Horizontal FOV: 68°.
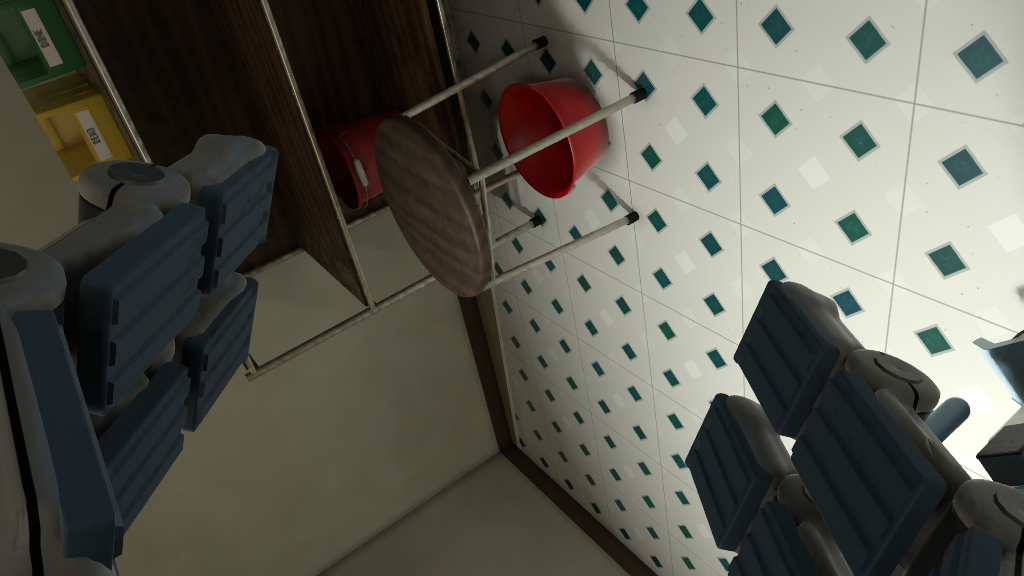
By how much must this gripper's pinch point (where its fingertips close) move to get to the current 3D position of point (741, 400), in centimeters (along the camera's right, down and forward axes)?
(5.1, 1.3, 1.3)

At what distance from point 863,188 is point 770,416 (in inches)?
48.60

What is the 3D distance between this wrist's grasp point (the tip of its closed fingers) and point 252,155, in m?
0.06

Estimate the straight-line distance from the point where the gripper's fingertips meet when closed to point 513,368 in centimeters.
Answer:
278.4

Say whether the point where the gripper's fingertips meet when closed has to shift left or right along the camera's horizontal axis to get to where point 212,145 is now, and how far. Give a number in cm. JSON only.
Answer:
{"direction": "left", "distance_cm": 5.0}

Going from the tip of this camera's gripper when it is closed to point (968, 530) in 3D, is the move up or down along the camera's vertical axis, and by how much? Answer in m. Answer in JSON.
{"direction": "down", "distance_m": 0.019}

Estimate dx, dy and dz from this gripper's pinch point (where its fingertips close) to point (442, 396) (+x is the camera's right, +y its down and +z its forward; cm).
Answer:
(-27.1, 41.5, 285.3)

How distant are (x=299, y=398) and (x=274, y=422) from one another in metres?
0.11

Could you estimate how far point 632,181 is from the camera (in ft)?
5.72

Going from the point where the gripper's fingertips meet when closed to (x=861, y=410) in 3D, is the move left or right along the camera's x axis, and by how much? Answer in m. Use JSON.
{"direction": "right", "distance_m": 0.055}

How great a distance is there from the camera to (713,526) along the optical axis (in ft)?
0.49

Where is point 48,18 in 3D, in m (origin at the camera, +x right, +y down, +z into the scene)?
(-0.866, -0.503, 1.428)

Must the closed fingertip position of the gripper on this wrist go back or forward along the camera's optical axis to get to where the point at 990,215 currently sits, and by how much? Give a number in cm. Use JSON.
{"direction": "forward", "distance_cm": 94.1}

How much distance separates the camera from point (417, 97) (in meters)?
1.99

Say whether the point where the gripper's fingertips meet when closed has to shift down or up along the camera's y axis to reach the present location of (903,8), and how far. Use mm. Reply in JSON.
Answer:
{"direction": "up", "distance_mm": 395}

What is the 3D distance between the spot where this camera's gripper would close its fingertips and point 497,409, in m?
3.10

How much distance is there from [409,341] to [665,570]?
120.4cm

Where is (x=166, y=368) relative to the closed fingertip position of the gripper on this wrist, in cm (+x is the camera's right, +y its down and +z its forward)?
(-5.2, 0.2, -2.7)

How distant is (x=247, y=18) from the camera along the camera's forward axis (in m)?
1.63

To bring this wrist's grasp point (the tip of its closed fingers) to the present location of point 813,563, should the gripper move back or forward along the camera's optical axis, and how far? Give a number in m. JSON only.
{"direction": "back", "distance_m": 0.026}
